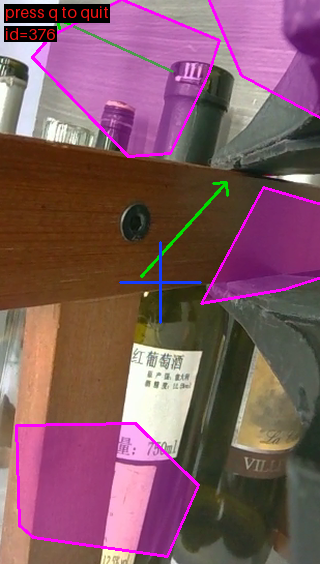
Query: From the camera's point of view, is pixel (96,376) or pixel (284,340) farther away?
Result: pixel (96,376)
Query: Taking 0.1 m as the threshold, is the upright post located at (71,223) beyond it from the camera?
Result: nope
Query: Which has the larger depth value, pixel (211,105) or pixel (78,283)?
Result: pixel (211,105)
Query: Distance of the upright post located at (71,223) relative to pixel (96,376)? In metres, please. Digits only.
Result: 0.052
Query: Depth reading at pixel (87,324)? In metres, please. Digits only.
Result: 0.110
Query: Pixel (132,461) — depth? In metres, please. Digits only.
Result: 0.182
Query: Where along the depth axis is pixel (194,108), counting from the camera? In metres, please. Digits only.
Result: 0.178
